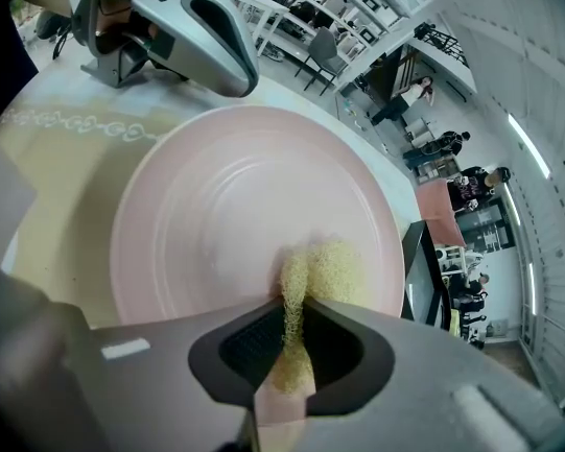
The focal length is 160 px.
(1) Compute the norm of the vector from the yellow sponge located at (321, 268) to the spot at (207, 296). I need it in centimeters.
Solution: Roughly 8.2 cm.
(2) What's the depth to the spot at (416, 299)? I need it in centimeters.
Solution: The spot at (416, 299) sits about 22.4 cm away.
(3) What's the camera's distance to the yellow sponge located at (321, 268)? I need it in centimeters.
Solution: 11.7 cm or so.
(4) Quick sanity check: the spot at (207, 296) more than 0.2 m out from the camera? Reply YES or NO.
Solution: NO
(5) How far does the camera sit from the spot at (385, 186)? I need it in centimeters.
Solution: I'd say 26.7 cm.
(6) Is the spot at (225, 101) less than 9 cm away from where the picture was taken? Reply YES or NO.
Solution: NO
